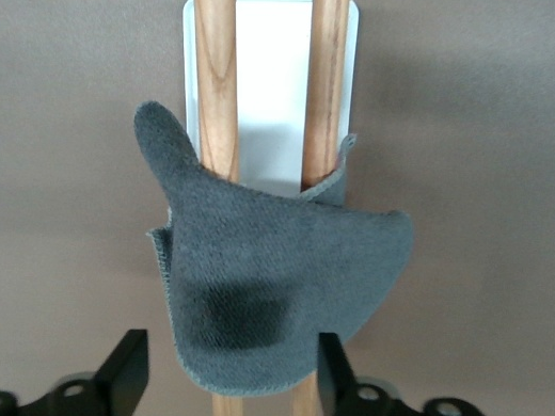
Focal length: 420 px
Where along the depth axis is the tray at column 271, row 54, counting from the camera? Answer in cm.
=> 24.5
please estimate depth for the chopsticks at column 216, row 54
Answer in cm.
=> 14.0
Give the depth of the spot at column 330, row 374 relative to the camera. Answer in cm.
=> 12.8
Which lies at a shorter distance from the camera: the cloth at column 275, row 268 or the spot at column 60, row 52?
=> cloth at column 275, row 268
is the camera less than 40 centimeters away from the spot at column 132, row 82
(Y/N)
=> Y
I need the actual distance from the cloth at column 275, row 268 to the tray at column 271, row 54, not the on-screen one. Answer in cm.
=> 14.1
